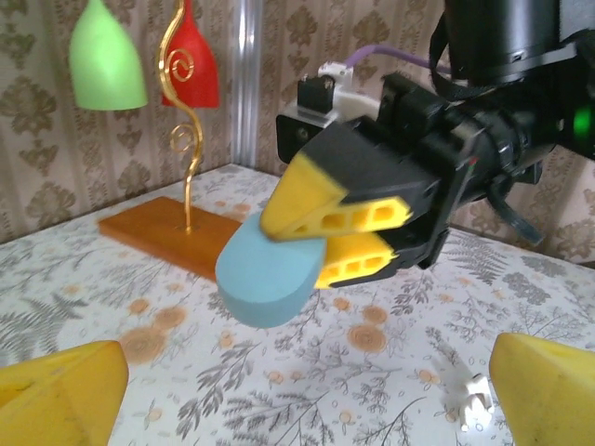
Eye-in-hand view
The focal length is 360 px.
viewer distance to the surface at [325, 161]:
6.3 in
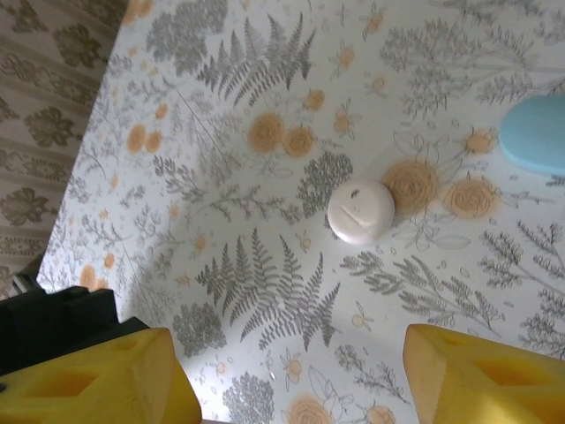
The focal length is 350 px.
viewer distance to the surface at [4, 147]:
21.0 in
